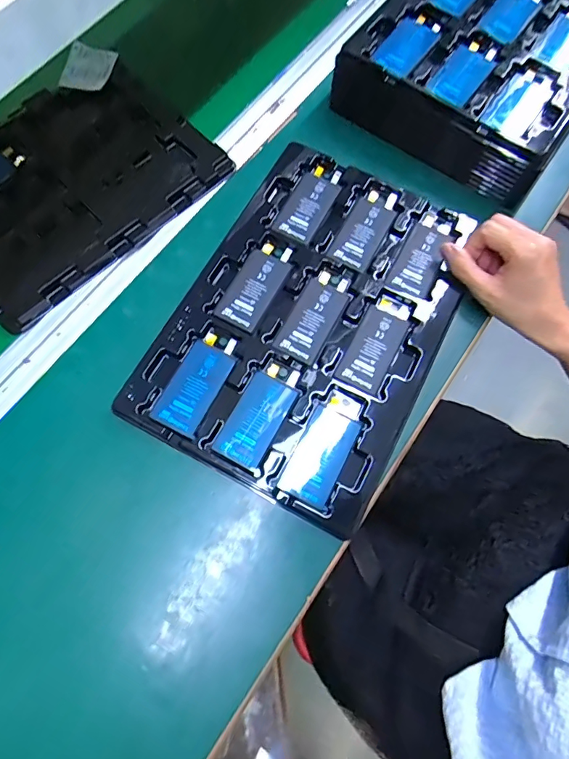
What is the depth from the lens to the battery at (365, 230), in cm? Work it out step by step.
Edges: (378, 203), (344, 264)
Actual size across the line of sight ≈ 7.1 cm
Size in the image = √((378 - 344)² + (264 - 203)²) = 70 px
Focal length ≈ 460 px
Depth = focal length · actual size / size in the image = 460 · 7.1 / 70 = 46.7 cm
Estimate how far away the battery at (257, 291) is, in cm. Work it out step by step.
Edges: (274, 257), (231, 324)
Actual size across the line of sight ≈ 7.7 cm
Size in the image = √((274 - 231)² + (324 - 257)²) = 80 px
Depth = focal length · actual size / size in the image = 460 · 7.7 / 80 = 44.3 cm
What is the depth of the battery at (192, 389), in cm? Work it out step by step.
Edges: (216, 347), (169, 428)
Actual size across the line of sight ≈ 8.3 cm
Size in the image = √((216 - 169)² + (428 - 347)²) = 94 px
Depth = focal length · actual size / size in the image = 460 · 8.3 / 94 = 40.6 cm
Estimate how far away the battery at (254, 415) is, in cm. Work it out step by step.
Edges: (279, 380), (231, 461)
Actual size across the line of sight ≈ 8.3 cm
Size in the image = √((279 - 231)² + (461 - 380)²) = 94 px
Depth = focal length · actual size / size in the image = 460 · 8.3 / 94 = 40.6 cm
